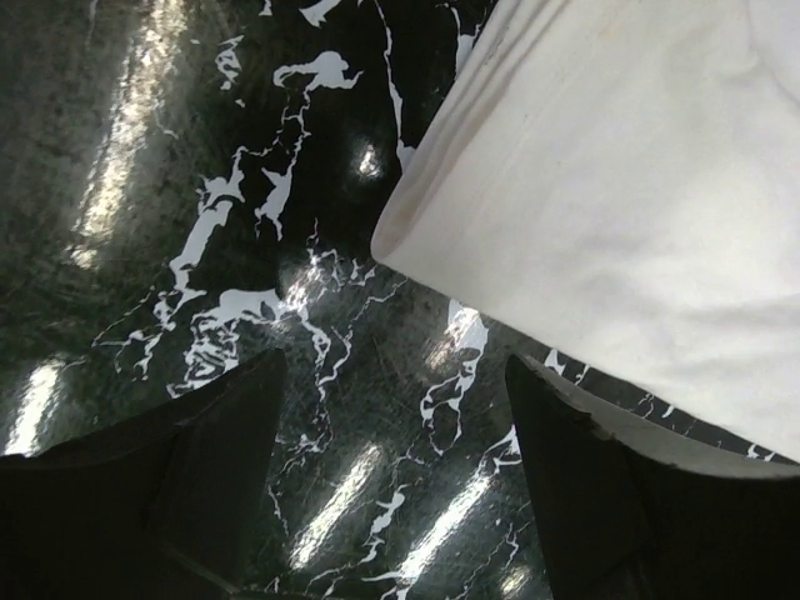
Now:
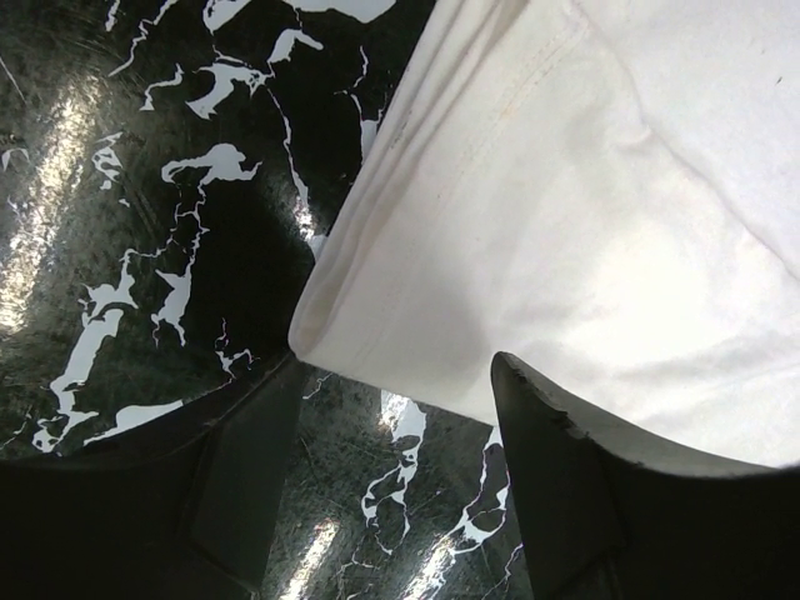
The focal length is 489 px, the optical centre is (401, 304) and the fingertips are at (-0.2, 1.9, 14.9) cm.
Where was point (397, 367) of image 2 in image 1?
[468, 281]
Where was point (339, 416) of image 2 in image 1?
[409, 322]
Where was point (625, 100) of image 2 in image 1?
[735, 23]
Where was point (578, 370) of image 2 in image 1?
[641, 304]
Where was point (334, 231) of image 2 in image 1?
[422, 144]
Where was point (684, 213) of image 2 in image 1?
[780, 152]
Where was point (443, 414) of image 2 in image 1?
[505, 331]
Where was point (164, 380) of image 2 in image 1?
[261, 270]
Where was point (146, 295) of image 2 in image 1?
[252, 190]
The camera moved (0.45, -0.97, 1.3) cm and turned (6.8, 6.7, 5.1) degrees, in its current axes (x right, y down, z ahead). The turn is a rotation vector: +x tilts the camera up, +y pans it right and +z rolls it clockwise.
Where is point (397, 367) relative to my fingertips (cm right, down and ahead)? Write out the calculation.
In image 1: (468, 281)
Lens distortion: small
With the camera's turn undone = (468, 281) rotated by (-6.8, -6.7, -5.1) degrees = (411, 336)
Disparity in y = 336 - 367 = -31 px
Pixels from centre = 336 - 304 = 32 px
Depth = (focal length * move down - pixels from centre * move ahead) / disparity = (489 * (-0.97) - 32 * 1.3) / (-31) = (-474.33 - 41.6) / (-31) = -515.93 / (-31) = 16.6 cm
Right of the camera = (x - centre x) * depth / focal length = (397 - 401) * 16.6 / 489 = -0.1 cm
Down from the camera = (y - centre y) * depth / focal length = (367 - 304) * 16.6 / 489 = 2.1 cm
Offset = (right, down, depth) - fingertips = (-0.1, 2.1, 16.6) - (-0.2, 1.9, 14.9) = (0.1, 0.2, 1.7) cm
Would closing now pinch that exact spot? maybe
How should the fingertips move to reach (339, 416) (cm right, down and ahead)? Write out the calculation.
In image 1: (409, 322)
Lens distortion: small
With the camera's turn undone = (409, 322) rotated by (-6.8, -6.7, -5.1) degrees = (356, 383)
Disparity in y = 383 - 416 = -33 px
Pixels from centre = 383 - 304 = 79 px
Depth = (focal length * move down - pixels from centre * move ahead) / disparity = (489 * (-0.97) - 79 * 1.3) / (-33) = (-474.33 - 102.7) / (-33) = -577.03 / (-33) = 17.5 cm
Right of the camera = (x - centre x) * depth / focal length = (339 - 401) * 17.5 / 489 = -2.2 cm
Down from the camera = (y - centre y) * depth / focal length = (416 - 304) * 17.5 / 489 = 4.0 cm
Offset = (right, down, depth) - fingertips = (-2.2, 4.0, 17.5) - (-0.2, 1.9, 14.9) = (-2.0, 2.1, 2.6) cm
Would closing now pinch that exact spot? no
